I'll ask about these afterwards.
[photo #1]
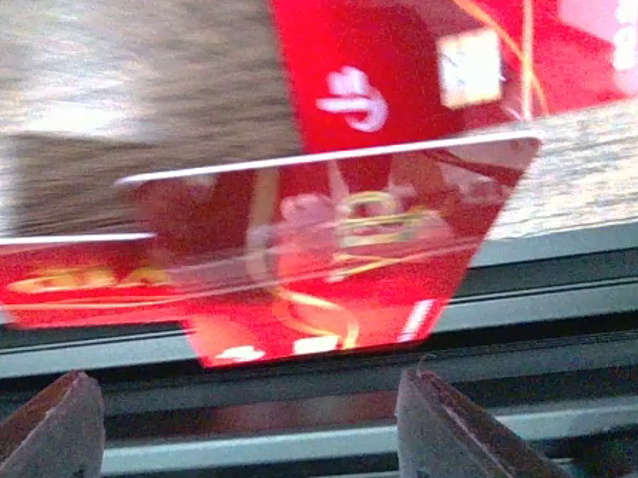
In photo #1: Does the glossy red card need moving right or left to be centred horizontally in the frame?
left
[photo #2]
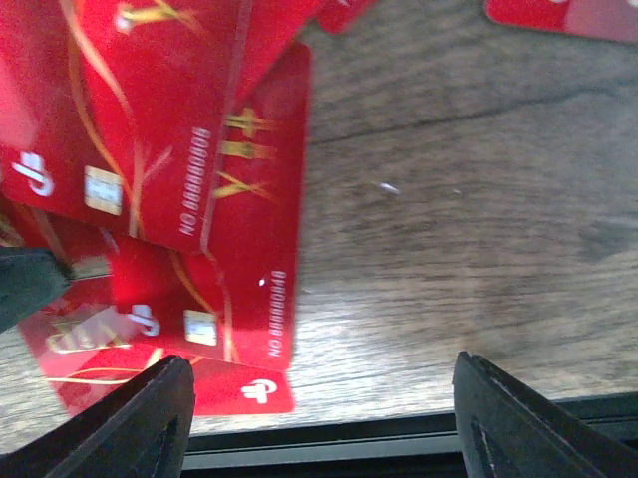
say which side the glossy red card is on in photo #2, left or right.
left
